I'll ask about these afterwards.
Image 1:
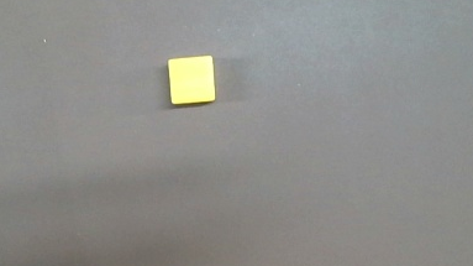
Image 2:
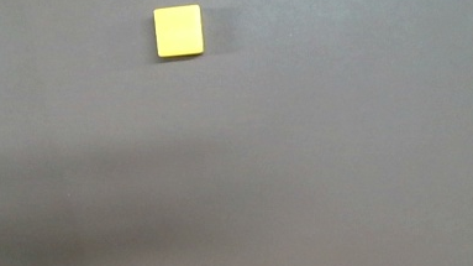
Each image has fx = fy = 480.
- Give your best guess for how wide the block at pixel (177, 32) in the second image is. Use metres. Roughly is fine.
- Width-wise, the block at pixel (177, 32) in the second image comes in at 0.05 m.
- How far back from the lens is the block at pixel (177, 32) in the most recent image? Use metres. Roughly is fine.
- The block at pixel (177, 32) in the most recent image appears at a camera distance of 0.53 m.
